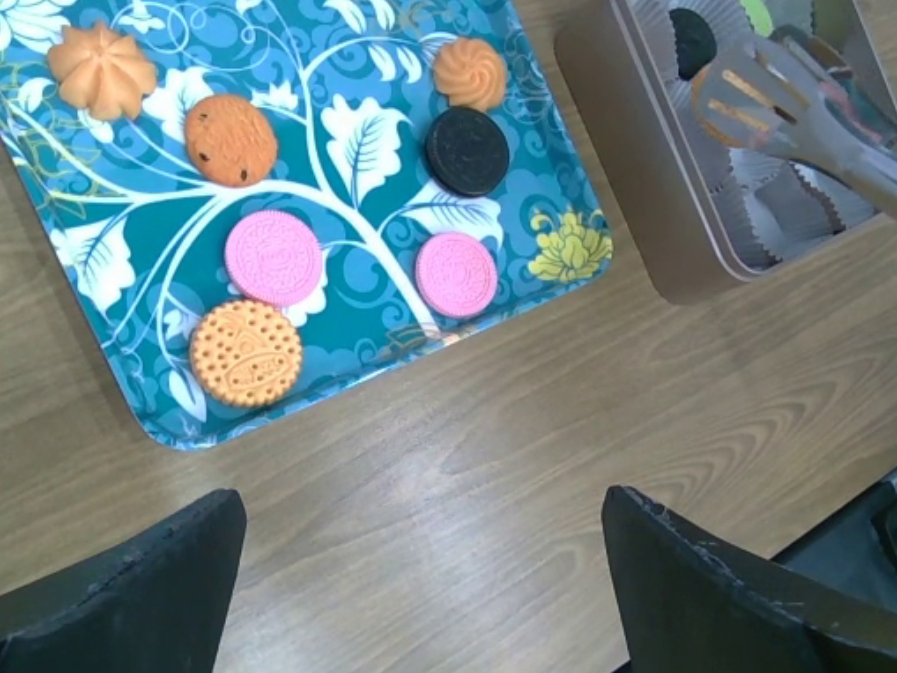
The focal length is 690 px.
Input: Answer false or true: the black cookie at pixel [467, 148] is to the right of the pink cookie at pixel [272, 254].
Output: true
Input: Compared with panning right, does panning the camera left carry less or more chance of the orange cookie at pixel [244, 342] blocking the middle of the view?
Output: more
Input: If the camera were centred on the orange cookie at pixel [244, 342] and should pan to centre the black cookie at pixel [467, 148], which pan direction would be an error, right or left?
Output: left
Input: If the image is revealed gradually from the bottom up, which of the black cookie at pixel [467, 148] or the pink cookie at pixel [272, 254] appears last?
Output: the black cookie
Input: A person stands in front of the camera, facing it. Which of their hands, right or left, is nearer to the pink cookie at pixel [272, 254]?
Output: right
